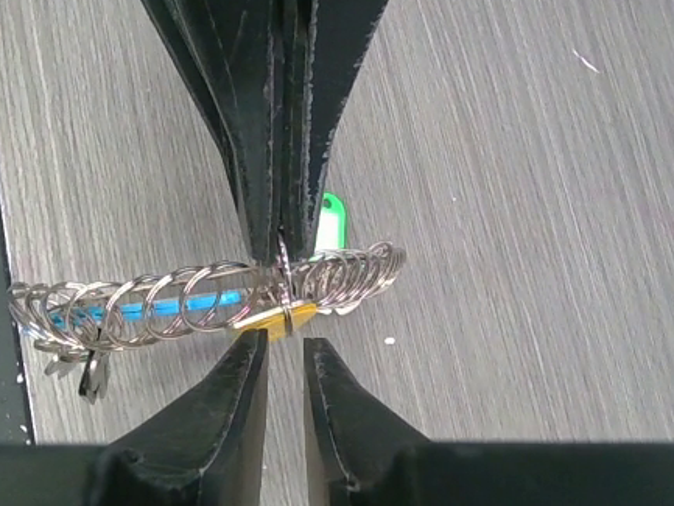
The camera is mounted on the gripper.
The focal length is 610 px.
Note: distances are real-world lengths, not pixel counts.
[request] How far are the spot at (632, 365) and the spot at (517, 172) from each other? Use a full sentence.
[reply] Between the spot at (632, 365) and the spot at (517, 172), the distance is 138 mm.
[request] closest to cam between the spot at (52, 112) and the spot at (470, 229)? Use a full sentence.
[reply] In the depth comparison of the spot at (52, 112) and the spot at (470, 229), the closer one is the spot at (52, 112).
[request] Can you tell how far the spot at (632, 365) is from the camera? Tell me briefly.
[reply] The spot at (632, 365) sits 385 mm from the camera.
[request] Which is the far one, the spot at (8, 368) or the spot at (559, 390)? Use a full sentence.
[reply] From the camera's viewpoint, the farther of the spot at (8, 368) and the spot at (559, 390) is the spot at (559, 390).
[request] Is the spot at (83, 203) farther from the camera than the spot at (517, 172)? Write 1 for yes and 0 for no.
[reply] 0
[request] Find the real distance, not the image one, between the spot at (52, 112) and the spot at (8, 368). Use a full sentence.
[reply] The estimated distance from the spot at (8, 368) to the spot at (52, 112) is 133 mm.
